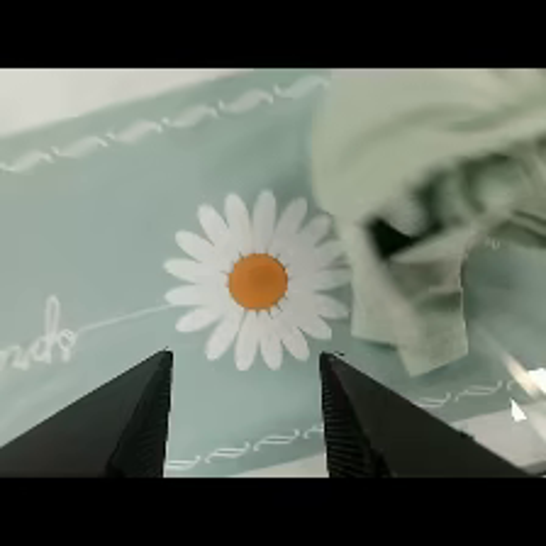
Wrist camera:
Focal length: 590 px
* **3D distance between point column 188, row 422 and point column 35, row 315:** 123mm
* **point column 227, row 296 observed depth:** 377mm
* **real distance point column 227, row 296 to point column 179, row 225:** 55mm
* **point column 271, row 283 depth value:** 375mm
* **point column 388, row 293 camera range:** 377mm
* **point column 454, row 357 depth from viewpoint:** 388mm
